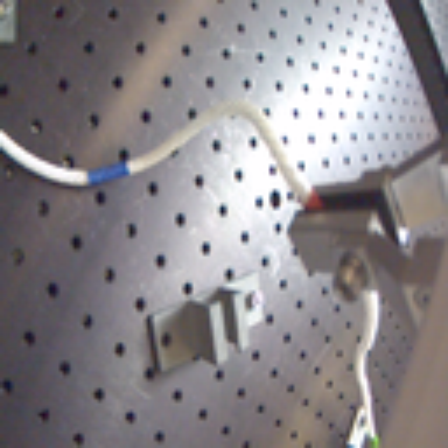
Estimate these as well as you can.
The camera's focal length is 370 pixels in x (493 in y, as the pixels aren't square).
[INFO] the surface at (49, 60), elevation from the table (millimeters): 0
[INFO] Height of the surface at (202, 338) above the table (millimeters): 17
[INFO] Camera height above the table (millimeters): 213
